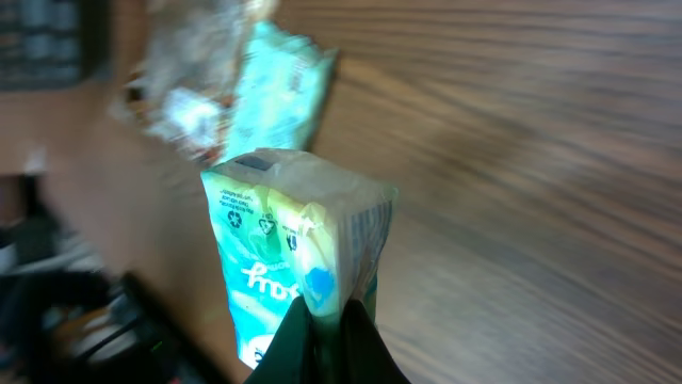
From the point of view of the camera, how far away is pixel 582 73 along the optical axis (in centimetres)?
15.7

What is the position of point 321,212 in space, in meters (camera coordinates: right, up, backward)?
(-0.004, -0.005, -0.079)

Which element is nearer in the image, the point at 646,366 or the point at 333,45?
the point at 646,366

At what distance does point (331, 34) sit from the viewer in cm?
23.3

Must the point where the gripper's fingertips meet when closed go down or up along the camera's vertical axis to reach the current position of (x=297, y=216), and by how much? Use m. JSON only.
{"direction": "up", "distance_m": 0.029}

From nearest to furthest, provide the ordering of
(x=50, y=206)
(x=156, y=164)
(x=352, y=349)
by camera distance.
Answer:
1. (x=352, y=349)
2. (x=156, y=164)
3. (x=50, y=206)

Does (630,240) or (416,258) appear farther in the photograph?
(416,258)

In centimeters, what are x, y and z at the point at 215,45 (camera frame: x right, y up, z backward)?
(-9.8, 11.6, -27.5)

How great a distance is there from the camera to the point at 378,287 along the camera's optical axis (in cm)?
24.7

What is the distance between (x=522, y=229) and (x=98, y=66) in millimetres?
498

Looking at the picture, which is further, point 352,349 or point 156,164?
point 156,164

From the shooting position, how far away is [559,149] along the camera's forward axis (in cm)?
16.7

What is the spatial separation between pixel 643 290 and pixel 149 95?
37.0cm

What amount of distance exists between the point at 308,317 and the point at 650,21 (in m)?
0.18

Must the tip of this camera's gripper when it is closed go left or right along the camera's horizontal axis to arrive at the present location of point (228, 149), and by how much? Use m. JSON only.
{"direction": "left", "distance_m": 0.088}

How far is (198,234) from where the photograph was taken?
0.38m

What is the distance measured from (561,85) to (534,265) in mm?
92

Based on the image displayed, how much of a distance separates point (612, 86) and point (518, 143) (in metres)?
0.04

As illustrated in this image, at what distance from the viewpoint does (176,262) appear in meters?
0.43

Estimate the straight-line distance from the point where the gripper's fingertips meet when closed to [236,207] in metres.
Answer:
0.04

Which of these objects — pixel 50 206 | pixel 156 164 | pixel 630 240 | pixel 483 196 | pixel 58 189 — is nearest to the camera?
pixel 630 240

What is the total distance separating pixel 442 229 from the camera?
211 mm

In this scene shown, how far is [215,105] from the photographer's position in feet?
0.93

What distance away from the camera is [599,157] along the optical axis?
159mm

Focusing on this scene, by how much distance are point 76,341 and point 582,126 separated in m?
0.51

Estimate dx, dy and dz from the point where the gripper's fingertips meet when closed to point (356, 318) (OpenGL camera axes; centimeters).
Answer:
(0.4, 0.6, 1.6)

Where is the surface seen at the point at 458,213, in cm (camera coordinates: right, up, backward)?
(7.1, -1.4, -20.3)
